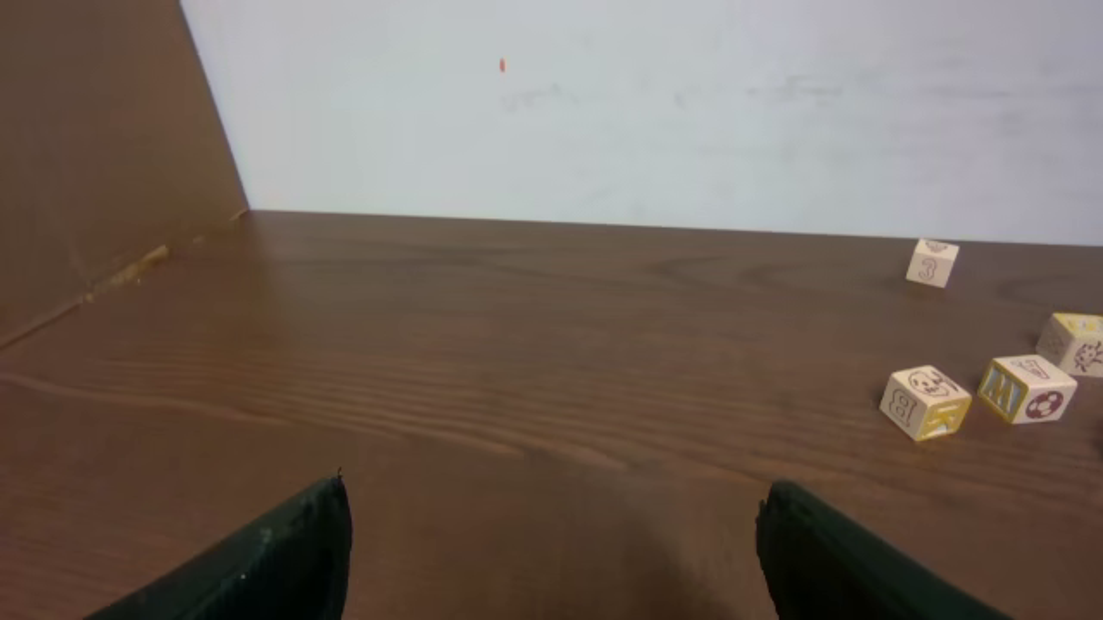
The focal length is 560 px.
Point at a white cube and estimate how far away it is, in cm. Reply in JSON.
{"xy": [936, 255], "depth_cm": 46.5}
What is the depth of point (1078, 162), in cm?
49.3
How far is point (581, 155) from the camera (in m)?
0.587
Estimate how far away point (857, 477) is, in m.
0.306
